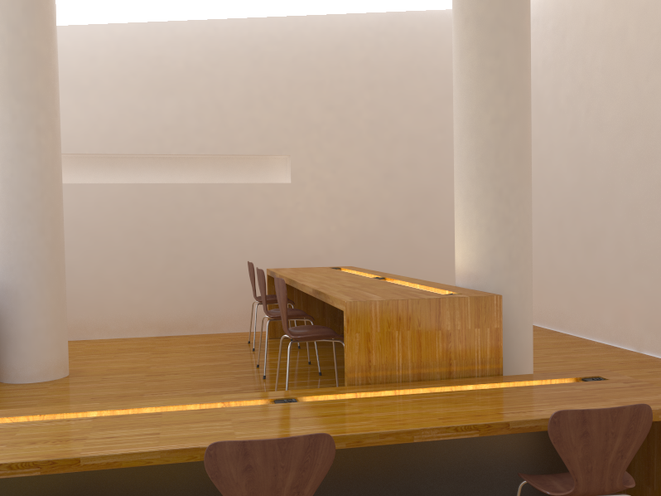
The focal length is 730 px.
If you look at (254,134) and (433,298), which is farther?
(254,134)

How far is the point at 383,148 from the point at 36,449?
515 centimetres

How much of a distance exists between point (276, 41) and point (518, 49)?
343 cm

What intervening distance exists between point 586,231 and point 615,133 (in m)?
0.86

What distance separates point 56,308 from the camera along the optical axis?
15.8ft

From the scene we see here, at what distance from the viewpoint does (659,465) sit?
3049mm

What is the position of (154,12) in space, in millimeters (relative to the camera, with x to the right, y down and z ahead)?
(-1593, -2136, 6764)

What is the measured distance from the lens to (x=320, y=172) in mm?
6972

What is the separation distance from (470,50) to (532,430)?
7.07ft

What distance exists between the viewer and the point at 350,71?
23.0 ft

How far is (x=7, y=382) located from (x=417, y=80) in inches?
178

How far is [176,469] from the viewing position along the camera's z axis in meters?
3.11

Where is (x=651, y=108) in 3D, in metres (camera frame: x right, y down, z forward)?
(2.26, -0.98, 5.11)

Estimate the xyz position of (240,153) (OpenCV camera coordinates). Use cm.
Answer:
(-83, -87, 682)

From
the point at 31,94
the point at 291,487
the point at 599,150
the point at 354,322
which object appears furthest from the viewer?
the point at 599,150

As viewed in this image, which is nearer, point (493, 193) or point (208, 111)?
point (493, 193)

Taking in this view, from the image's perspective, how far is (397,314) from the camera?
11.0ft

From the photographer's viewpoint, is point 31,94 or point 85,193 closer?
point 31,94

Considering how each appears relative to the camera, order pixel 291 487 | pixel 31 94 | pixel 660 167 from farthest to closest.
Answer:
pixel 660 167 > pixel 31 94 > pixel 291 487

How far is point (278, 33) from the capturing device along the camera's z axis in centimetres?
687

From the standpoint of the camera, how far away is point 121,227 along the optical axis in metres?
6.62

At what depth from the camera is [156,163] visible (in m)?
6.89

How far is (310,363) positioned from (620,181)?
2.70 m
